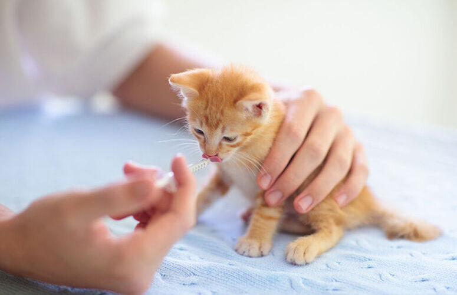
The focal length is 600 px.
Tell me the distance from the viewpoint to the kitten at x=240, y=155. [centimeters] Looks like 47.0cm.
